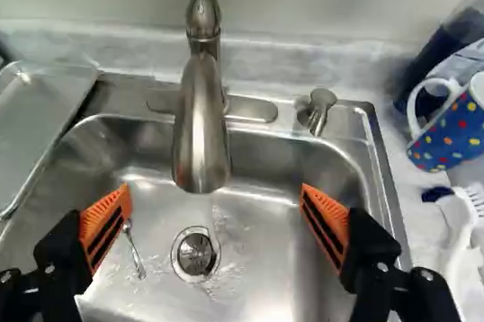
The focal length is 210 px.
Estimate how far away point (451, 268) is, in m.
0.243
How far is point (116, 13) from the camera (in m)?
0.384
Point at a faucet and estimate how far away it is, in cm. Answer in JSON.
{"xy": [201, 155], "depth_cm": 15.5}
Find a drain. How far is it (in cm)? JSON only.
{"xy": [194, 257], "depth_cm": 46.5}
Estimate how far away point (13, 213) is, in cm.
31.4
